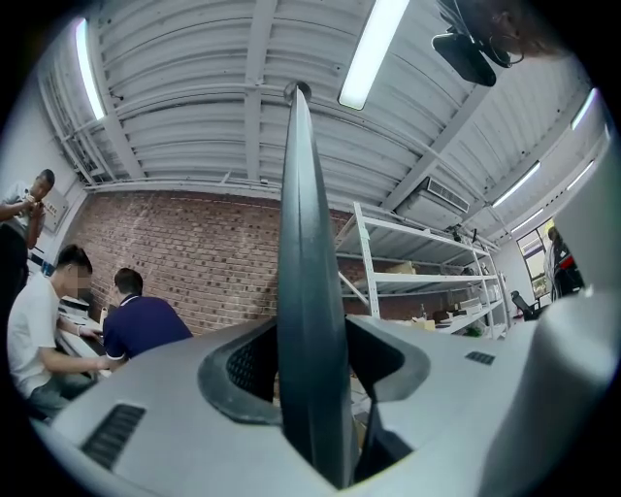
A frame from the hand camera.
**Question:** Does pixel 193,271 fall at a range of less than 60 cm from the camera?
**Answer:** no

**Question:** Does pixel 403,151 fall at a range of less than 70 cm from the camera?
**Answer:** no

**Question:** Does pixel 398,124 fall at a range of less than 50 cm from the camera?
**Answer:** no

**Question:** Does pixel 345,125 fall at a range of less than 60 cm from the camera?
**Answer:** no

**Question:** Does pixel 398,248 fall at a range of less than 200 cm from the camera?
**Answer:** yes

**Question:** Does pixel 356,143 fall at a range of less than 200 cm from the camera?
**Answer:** yes

